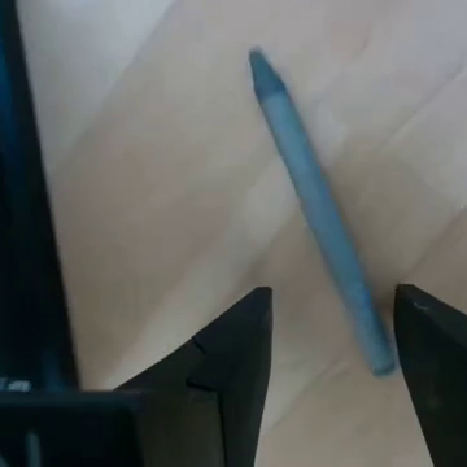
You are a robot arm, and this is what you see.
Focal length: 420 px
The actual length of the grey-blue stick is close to 9.2 centimetres.
